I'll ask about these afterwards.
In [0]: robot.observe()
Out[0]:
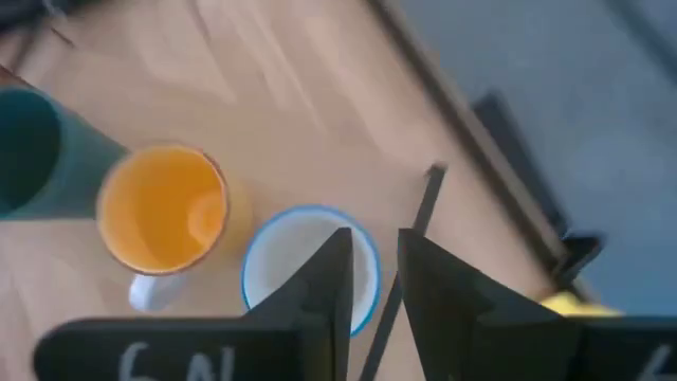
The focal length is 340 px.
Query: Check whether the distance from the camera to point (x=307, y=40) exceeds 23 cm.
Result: Yep.
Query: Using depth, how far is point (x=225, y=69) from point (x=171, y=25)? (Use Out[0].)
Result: ~11.2 cm.
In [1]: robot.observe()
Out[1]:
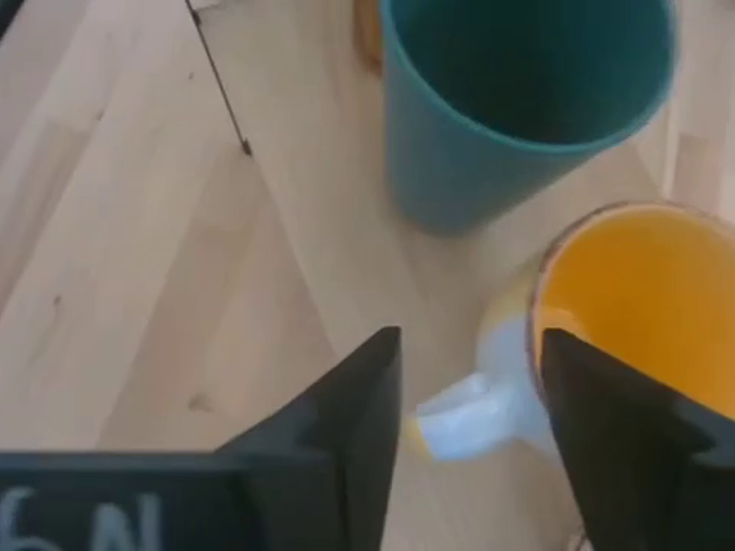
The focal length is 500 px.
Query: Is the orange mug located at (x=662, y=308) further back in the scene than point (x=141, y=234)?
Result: Nope.
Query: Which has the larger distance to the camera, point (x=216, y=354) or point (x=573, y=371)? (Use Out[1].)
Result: Point (x=216, y=354).
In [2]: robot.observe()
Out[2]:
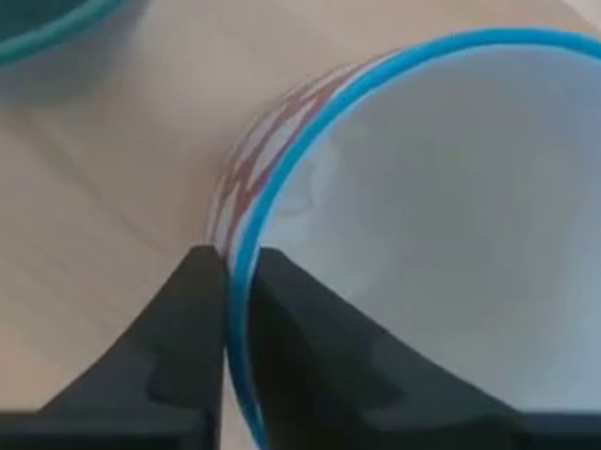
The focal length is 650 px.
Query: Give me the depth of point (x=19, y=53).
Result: ~6.9 cm.
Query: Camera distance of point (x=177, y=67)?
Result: ~19.0 cm.
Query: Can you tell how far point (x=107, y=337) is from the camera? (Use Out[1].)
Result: ~36.1 cm.
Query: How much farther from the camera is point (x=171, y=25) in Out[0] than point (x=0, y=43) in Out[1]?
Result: 10.3 cm.
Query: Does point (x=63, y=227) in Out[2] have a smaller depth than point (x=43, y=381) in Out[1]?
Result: Yep.
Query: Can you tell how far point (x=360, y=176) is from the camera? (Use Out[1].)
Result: ~24.7 cm.
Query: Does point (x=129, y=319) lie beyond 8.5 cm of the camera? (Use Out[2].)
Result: Yep.
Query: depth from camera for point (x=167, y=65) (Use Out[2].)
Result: ~18.9 cm.
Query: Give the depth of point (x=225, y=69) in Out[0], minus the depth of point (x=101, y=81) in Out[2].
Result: 30.8 cm.
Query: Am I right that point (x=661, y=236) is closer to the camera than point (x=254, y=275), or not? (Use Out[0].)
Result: Nope.
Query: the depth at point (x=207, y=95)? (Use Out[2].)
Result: ~19.3 cm.
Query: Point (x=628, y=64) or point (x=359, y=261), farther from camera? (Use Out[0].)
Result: Point (x=628, y=64).
